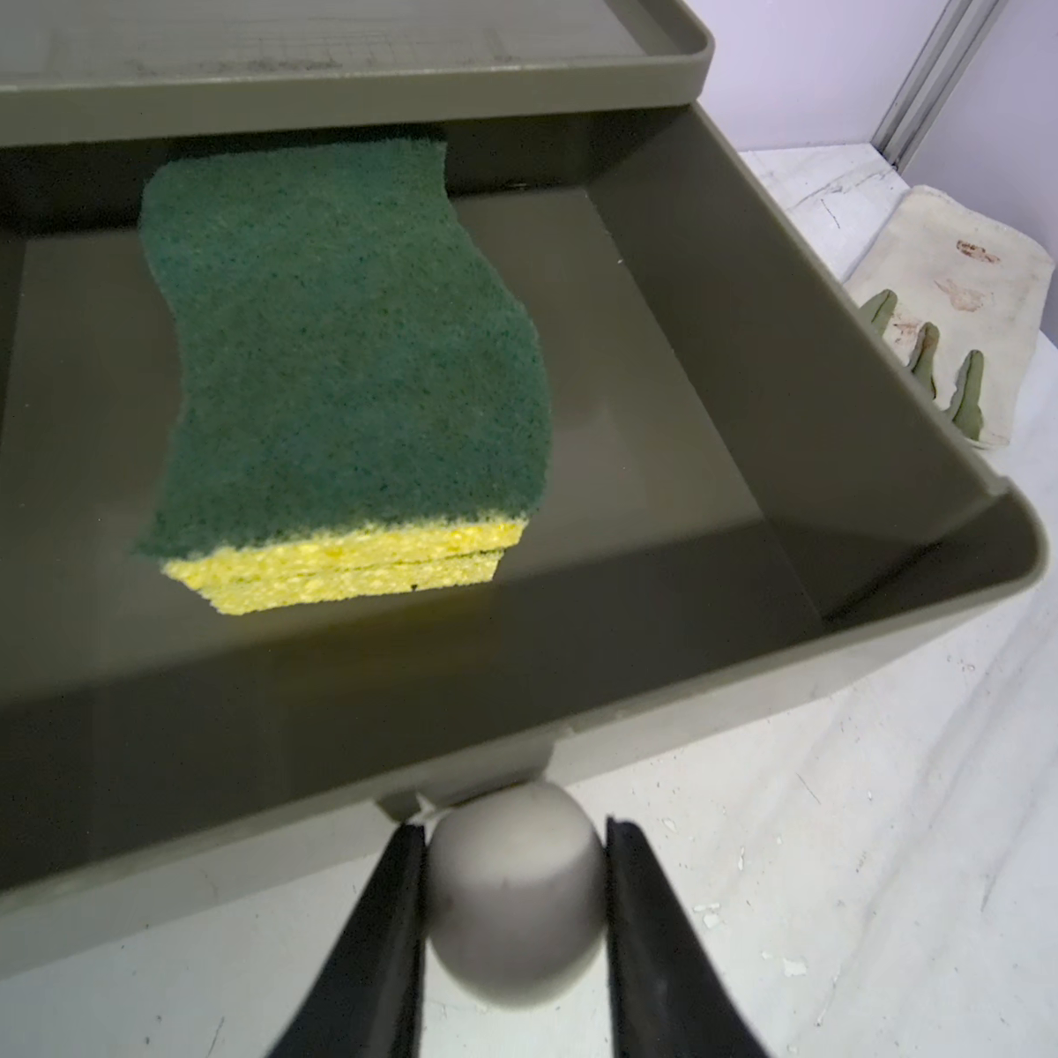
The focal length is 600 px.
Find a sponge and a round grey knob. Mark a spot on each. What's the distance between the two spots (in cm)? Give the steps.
Sponge: at (346, 365), depth ~ 11.0 cm
Round grey knob: at (514, 905), depth ~ 7.9 cm
Gap in the image plane ~ 8.1 cm
Depth gap = 11.0 - 7.9 = 3.1 cm
Total distance = sqrt(gap in the image plane**2 + depth gap**2) = sqrt(8.1**2 + 3.1**2) = 8.7 cm
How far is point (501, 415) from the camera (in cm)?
10.7
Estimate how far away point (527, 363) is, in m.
0.112
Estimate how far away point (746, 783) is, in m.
0.278
